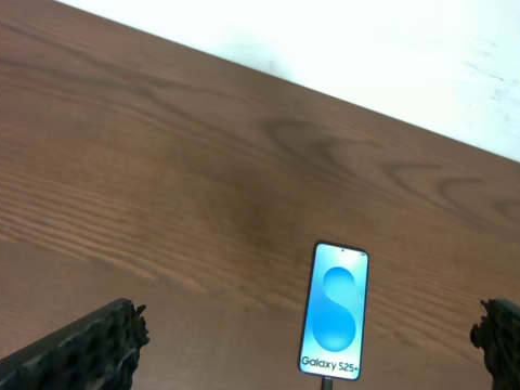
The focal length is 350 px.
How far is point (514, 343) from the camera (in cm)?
7.7
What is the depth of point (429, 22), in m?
0.447
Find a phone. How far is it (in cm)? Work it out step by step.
Position in the image: (337, 296)
Edge pixels: (306, 306), (364, 314)
Size in pixels = √((364 − 306)² + (314 − 306)²) = 59 px
Actual size ≈ 7.5 cm
Distance from the camera = focal length × actual size / size in pixels = 350 × 7.5 / 59 = 44.5 cm
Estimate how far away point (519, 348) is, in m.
0.076
